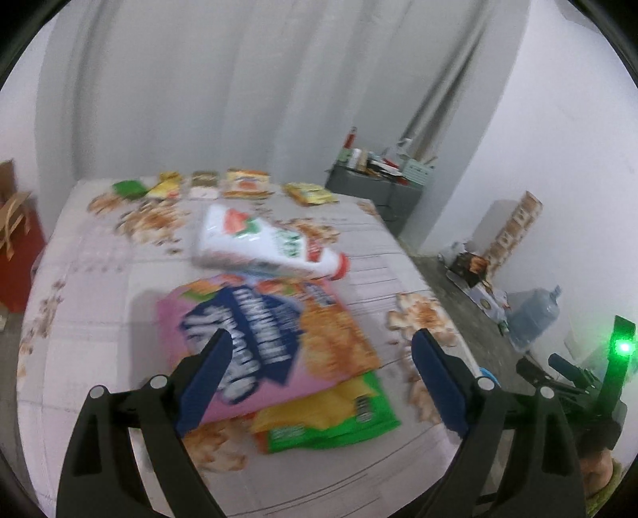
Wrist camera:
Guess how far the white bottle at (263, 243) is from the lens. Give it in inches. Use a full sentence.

The scene depth at the white bottle at (263, 243) is 10.4 inches.

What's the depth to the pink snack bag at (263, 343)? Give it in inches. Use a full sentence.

From the viewpoint of this photo, the pink snack bag at (263, 343) is 7.3 inches away.

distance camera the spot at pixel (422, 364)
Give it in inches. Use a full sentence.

The spot at pixel (422, 364) has a depth from the camera of 3.6 inches.

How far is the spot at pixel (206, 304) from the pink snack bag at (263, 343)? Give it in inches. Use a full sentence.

Measured in 3D, the distance from the spot at pixel (206, 304) to the pink snack bag at (263, 343) is 2.2 inches.

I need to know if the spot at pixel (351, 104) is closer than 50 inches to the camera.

yes

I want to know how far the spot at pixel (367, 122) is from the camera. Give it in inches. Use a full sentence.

The spot at pixel (367, 122) lies at roughly 46.1 inches from the camera.

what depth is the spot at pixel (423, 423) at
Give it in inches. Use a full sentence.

The spot at pixel (423, 423) is at a depth of 8.5 inches.

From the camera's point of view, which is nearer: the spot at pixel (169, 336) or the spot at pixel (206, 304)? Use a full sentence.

Weighing the spot at pixel (169, 336) against the spot at pixel (206, 304) for camera distance, the nearer is the spot at pixel (169, 336).

